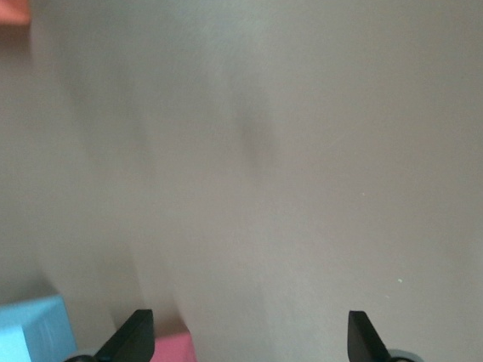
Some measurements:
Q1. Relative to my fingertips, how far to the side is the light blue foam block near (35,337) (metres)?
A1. Left by 0.182 metres.

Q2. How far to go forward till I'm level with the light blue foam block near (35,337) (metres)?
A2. 0.097 metres.

